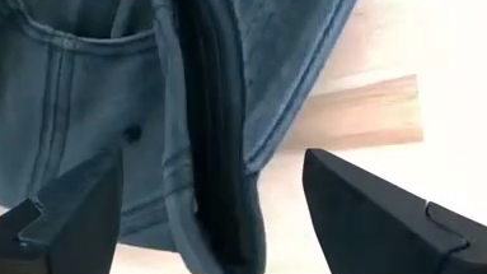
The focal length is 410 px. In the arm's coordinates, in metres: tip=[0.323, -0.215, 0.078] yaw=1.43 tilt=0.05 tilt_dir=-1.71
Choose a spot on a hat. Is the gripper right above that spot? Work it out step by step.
Hat: at (38, 13)
Where the gripper would land: (221, 144)
Gap right in the image: about -0.074 m
Gap up in the image: about 0.031 m
Image right, in the arm's axes = (cos(yaw), sin(yaw)) = (cos(1.43), sin(1.43)) = (0.140, 0.990)
Image up, in the arm's axes = (-sin(yaw), cos(yaw)) = (-0.990, 0.140)
Move = gap right * image right + gap up * image up = -0.074 * (0.140, 0.990) + 0.031 * (-0.990, 0.140) = (-0.041, -0.069) m
Target = tip + move = (0.323, -0.215) + (-0.041, -0.069) = (0.282, -0.284) m
Distance to move = sqrt((-0.041)^2 + (-0.069)^2) = 0.080 m
Lined up (within 0.02 m)? 0.080 >= 0.02, so no
